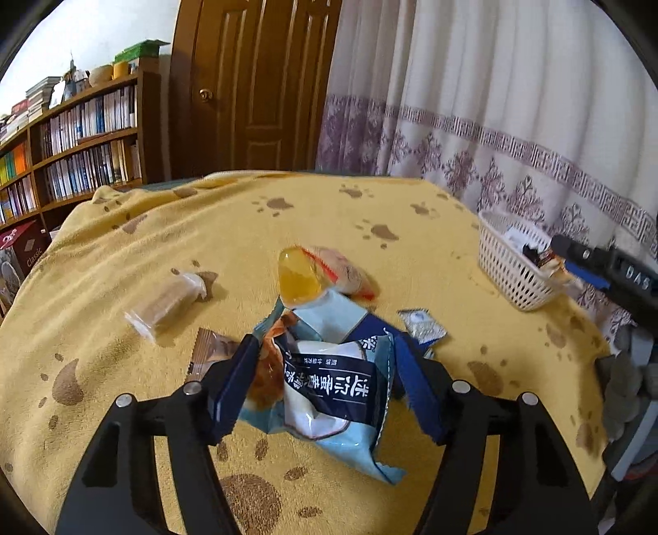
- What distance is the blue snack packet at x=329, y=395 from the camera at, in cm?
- ~10.0 cm
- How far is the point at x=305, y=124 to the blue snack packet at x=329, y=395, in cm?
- ~135.4 cm
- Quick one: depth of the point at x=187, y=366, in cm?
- ~15.8 cm
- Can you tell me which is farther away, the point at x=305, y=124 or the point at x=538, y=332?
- The point at x=305, y=124
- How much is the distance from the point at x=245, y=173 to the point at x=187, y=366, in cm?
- ~37.9 cm
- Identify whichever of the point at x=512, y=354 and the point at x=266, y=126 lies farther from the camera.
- The point at x=266, y=126
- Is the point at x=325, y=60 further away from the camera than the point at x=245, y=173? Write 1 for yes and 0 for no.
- 1
